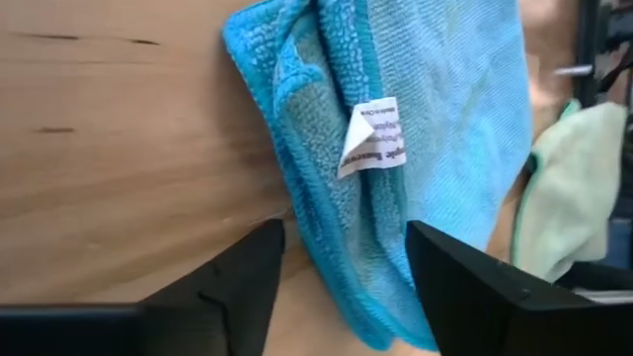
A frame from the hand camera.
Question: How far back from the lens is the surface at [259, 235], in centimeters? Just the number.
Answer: 9.0

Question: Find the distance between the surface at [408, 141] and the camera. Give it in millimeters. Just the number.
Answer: 152

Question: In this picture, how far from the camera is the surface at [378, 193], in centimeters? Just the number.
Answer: 13.4

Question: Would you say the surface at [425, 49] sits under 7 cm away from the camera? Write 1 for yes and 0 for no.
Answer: 0

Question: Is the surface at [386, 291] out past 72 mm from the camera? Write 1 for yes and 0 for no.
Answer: 1

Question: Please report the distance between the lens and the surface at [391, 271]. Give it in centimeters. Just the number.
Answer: 14.7

